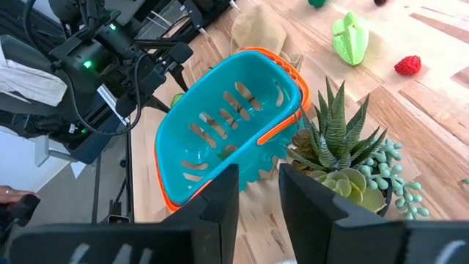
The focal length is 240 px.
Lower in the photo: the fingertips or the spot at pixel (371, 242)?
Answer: the spot at pixel (371, 242)
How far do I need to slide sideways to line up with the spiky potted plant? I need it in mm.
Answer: 88 mm to the right
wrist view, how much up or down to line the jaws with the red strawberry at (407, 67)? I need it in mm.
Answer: 29 mm up
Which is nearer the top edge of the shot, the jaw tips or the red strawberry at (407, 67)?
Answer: the red strawberry at (407, 67)
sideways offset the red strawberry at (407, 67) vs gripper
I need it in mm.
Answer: 197 mm to the right
